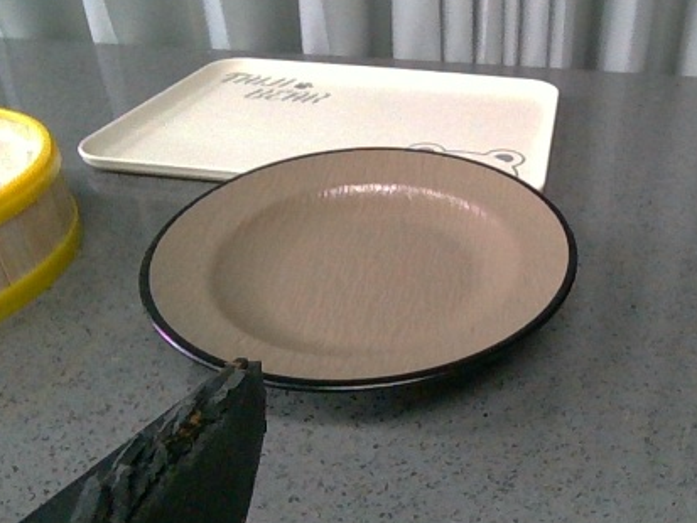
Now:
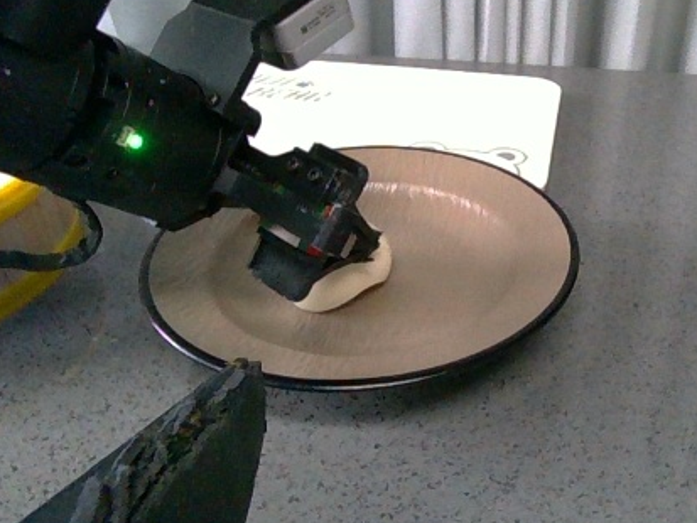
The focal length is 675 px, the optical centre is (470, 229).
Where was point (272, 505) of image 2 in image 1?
[272, 504]
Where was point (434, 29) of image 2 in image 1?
[433, 31]
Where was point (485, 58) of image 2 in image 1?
[483, 60]
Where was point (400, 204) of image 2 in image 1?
[399, 206]
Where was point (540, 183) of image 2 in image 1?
[538, 184]
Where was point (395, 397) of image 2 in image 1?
[394, 397]
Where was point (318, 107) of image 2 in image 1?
[316, 108]
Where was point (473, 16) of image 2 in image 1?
[471, 17]
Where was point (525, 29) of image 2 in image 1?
[523, 31]
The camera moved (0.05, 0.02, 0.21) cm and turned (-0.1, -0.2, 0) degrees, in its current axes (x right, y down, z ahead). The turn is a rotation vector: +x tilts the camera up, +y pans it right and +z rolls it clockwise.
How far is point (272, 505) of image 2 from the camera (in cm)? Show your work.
Same point in image 1: (272, 504)
Lens distortion: small
Without the rotation = (272, 504) rotated by (0.1, 0.2, 0) degrees = (275, 502)
Shift in x = 275 - 272 = 3 px, too small to triangulate
Depth ≈ 26.5 cm
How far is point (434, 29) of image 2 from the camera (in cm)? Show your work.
Same point in image 1: (433, 31)
Lens distortion: small
Without the rotation = (433, 31) rotated by (0.1, 0.2, 0) degrees = (435, 30)
Shift in x = 435 - 434 = 1 px, too small to triangulate
Depth ≈ 76.0 cm
